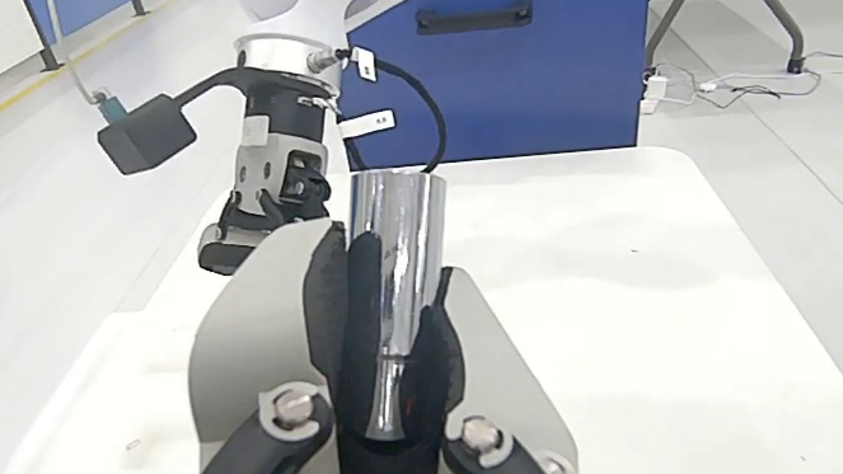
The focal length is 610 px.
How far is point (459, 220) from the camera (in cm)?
67.6
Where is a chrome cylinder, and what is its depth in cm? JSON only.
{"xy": [398, 262], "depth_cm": 12.6}
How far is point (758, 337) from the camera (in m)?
0.46
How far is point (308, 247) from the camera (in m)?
0.12
